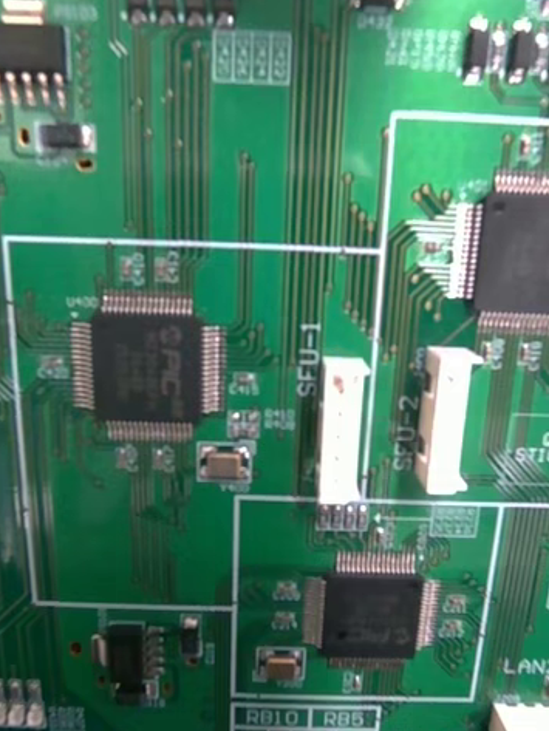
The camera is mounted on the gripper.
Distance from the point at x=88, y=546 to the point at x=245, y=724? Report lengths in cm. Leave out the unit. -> 2.7
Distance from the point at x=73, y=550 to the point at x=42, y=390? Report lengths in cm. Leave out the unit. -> 1.7
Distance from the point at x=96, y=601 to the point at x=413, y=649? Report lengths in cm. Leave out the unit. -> 3.3
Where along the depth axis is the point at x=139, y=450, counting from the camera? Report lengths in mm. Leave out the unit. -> 57
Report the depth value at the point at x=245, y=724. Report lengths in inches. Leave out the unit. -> 2.5
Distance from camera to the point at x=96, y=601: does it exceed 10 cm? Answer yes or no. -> No.
